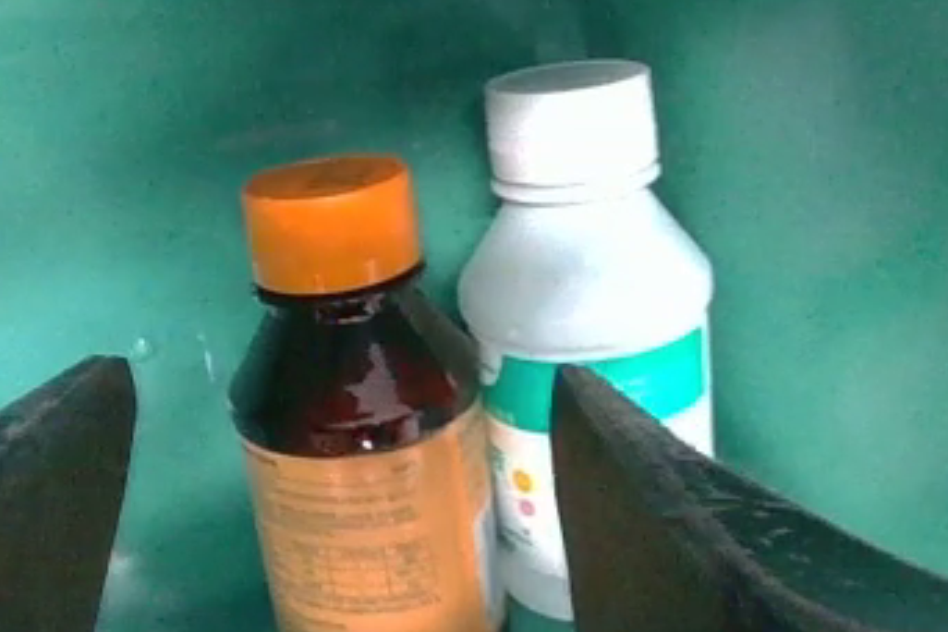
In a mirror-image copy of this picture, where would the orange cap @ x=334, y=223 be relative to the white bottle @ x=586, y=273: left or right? right
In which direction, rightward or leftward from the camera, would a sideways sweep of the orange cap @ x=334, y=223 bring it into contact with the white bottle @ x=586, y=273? rightward
